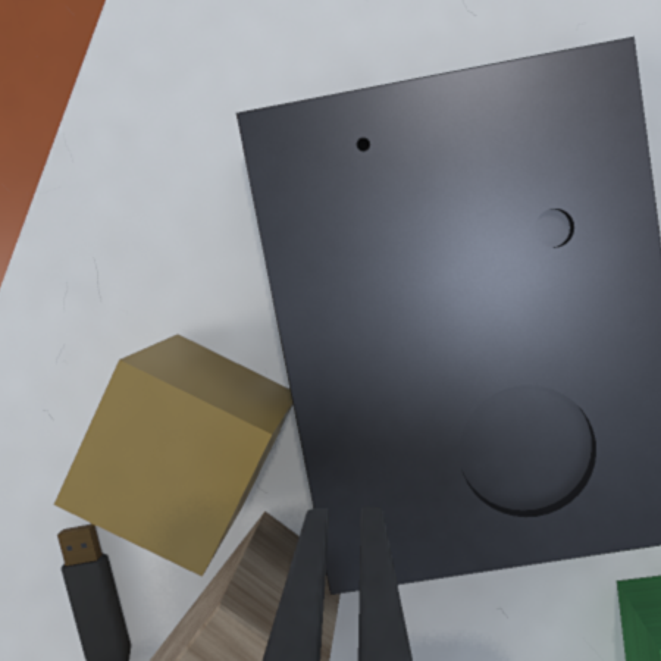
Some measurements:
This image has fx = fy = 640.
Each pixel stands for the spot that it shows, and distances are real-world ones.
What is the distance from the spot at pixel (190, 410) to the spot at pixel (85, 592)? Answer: 101 mm
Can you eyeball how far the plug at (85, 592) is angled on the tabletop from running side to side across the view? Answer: 78 deg
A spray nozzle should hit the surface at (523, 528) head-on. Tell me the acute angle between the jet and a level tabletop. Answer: 90 deg
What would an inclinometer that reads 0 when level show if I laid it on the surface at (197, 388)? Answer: 89 deg
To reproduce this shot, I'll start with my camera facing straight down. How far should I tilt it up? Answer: 10 deg
